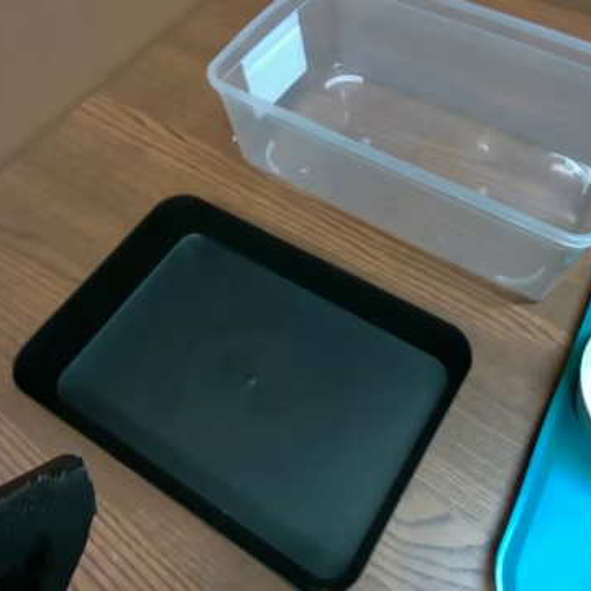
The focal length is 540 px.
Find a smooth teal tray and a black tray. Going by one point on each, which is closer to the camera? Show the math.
Smooth teal tray: pixel (550, 558), depth ≈ 32.5 cm
Black tray: pixel (255, 376), depth ≈ 39.1 cm
Compare the depths: 32.5 < 39.1
Closer to the camera: smooth teal tray
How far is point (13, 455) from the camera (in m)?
0.370
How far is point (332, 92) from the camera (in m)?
0.534
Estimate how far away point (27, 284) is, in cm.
43.8
